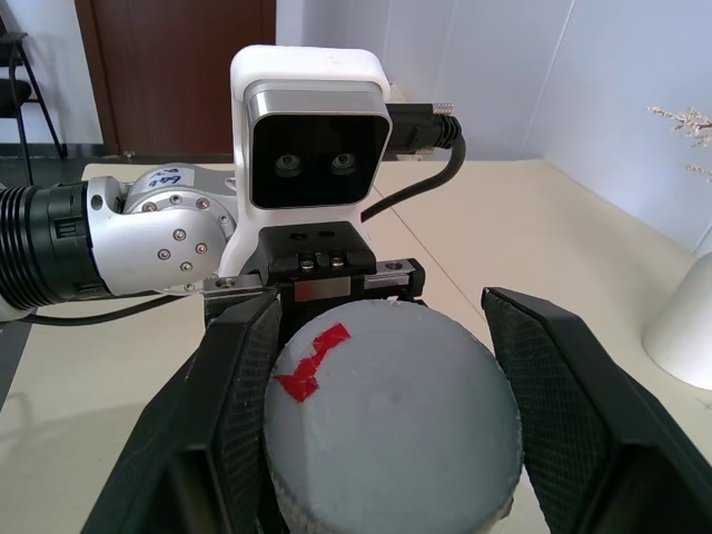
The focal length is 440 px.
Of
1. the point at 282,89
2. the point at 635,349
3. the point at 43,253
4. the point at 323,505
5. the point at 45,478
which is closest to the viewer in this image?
the point at 323,505

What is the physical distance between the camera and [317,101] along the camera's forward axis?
12.0 centimetres

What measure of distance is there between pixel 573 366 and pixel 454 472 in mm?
25

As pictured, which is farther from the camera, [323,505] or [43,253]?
[43,253]

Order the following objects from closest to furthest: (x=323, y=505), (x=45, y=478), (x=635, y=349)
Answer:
(x=323, y=505) < (x=45, y=478) < (x=635, y=349)

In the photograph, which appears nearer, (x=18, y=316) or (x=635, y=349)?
(x=18, y=316)

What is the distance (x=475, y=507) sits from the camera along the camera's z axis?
66mm

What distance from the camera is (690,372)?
0.396 metres

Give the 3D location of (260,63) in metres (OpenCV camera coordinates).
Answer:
(-0.024, -0.054, 0.119)

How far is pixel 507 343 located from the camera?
9.1 centimetres

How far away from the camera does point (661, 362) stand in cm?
41.2

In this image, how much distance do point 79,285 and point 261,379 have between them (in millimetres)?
159

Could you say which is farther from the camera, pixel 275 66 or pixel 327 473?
pixel 275 66

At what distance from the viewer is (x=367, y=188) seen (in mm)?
152

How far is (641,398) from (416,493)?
36 mm

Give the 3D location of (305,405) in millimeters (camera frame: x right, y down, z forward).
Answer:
(-8, 25, 76)

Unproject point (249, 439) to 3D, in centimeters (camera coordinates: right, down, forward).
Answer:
(-1.6, 2.9, 7.0)

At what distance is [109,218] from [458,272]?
0.379 metres

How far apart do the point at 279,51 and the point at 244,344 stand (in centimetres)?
8.8

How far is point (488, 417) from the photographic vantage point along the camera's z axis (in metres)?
0.076

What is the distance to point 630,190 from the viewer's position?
711 mm

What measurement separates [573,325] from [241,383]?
0.184ft

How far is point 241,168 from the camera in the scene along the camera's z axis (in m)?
0.139
